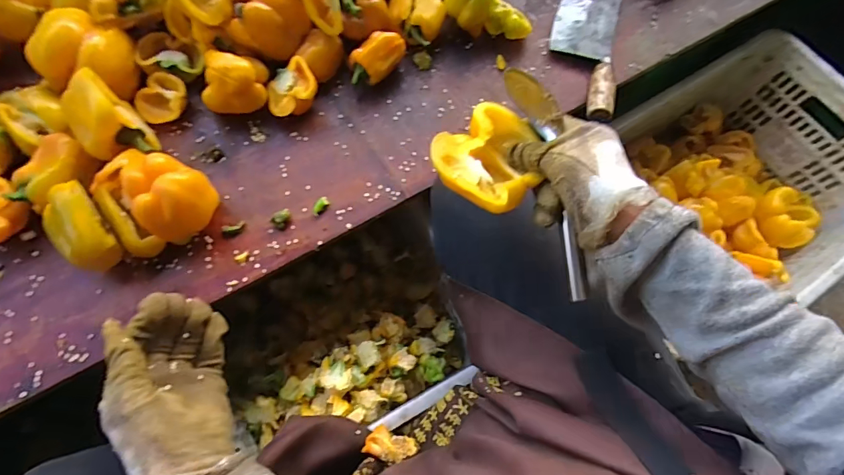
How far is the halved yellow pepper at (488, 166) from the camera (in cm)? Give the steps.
Edges: (474, 107), (533, 188)
Actual size ~ 8.7 cm
Size in pixels = sqrt((533 - 474)**2 + (188 - 107)**2) = 100 px
Focal length ~ 430 px
Depth = focal length * actual size / size in pixels = 430 * 8.7 / 100 = 37.4 cm
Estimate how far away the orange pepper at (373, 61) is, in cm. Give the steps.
Edges: (351, 81), (402, 36)
Actual size ~ 8.9 cm
Size in pixels = sqrt((402 - 351)**2 + (81 - 36)**2) = 68 px
Depth = focal length * actual size / size in pixels = 430 * 8.9 / 68 = 56.3 cm
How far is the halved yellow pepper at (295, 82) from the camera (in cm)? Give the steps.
Edges: (294, 55), (294, 115)
Actual size ~ 7.5 cm
Size in pixels = 115 - 55 = 60 px
Depth = focal length * actual size / size in pixels = 430 * 7.5 / 60 = 53.8 cm
